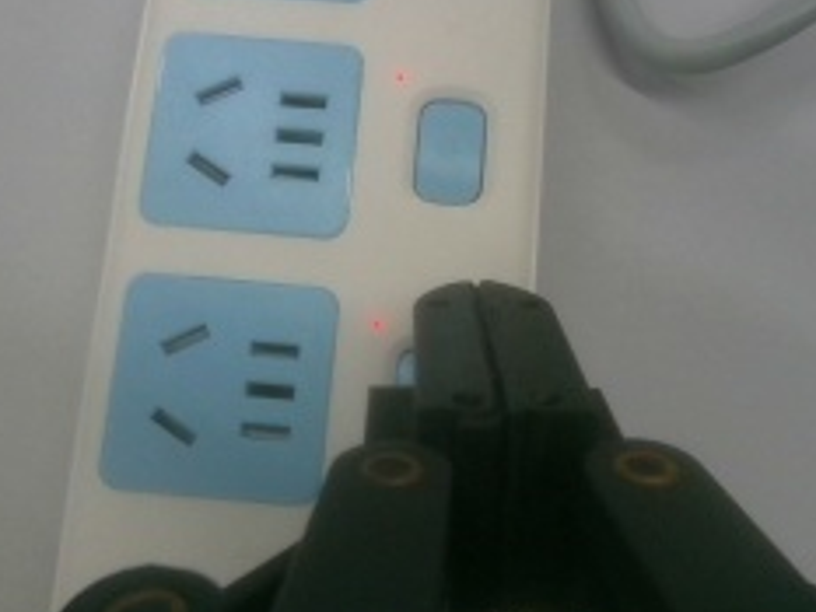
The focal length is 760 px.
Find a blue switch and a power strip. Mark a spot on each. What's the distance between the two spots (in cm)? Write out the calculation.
Blue switch: pixel (453, 120), depth ~ 12.8 cm
Power strip: pixel (334, 138), depth ~ 12.7 cm
Gap in the image plane ~ 2.0 cm
Depth gap = 12.8 - 12.7 = 0.1 cm
Straight-line distance = sqrt(gap in the image plane**2 + depth gap**2) = sqrt(2.0**2 + 0.1**2) = 2.0 cm
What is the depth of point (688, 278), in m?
0.15
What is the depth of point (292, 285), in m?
0.12
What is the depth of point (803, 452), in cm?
14.8
